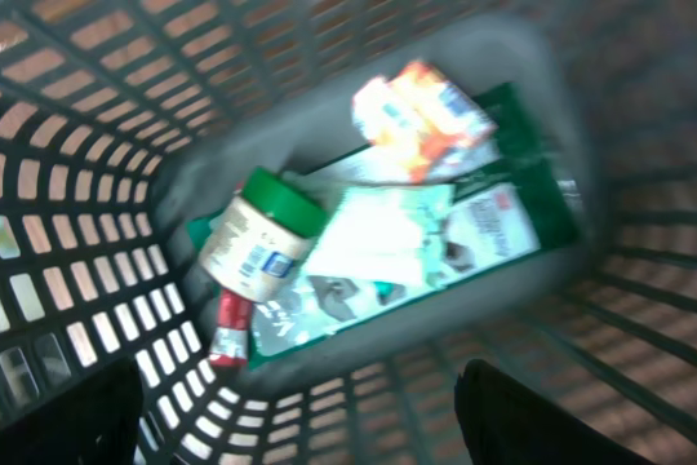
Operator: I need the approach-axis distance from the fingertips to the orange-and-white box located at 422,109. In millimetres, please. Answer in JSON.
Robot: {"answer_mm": 233}
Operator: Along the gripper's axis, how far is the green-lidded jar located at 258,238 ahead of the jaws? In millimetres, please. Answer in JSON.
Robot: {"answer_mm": 182}
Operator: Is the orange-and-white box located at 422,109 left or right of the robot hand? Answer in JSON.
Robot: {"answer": "right"}
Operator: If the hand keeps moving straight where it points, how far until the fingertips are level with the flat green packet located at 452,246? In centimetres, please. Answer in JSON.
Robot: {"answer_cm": 23.2}
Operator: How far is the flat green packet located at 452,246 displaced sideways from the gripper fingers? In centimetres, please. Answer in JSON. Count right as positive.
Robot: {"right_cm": 12.8}
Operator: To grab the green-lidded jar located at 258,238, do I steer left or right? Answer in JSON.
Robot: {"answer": "left"}
